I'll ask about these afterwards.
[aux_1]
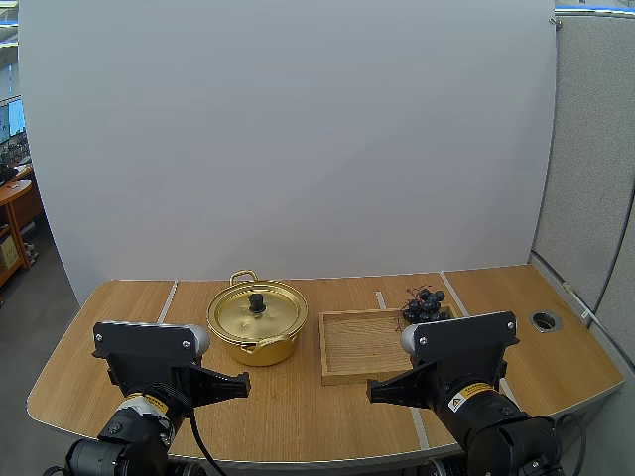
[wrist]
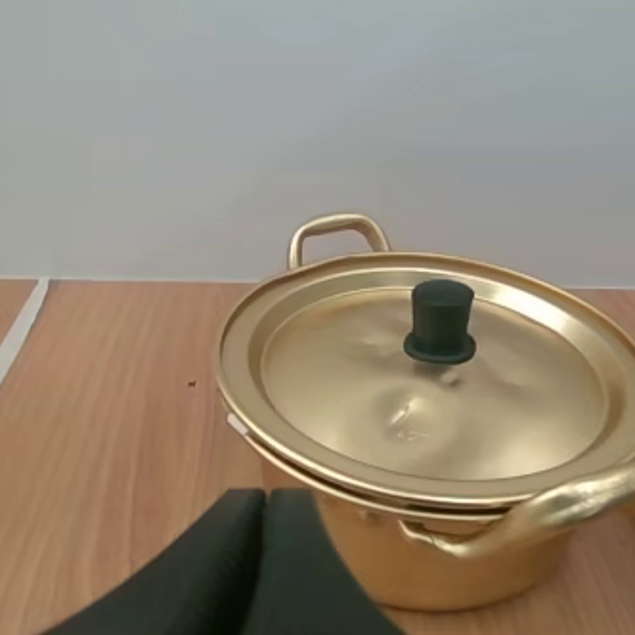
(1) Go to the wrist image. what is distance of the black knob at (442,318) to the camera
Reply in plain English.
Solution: It's about 27.3 centimeters away.
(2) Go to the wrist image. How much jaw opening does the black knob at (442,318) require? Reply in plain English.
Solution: Somewhere near 2.1 centimeters.
